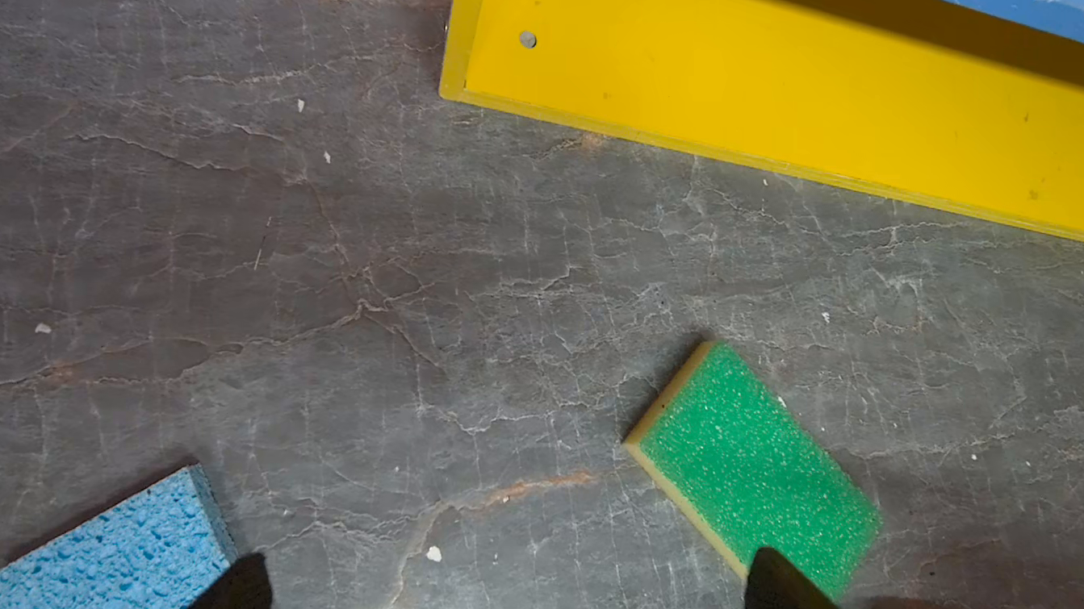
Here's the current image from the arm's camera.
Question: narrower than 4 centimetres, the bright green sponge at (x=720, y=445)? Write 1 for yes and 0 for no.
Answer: 0

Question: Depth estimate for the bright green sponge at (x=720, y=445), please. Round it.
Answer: roughly 26 centimetres

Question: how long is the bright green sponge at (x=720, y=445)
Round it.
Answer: roughly 12 centimetres

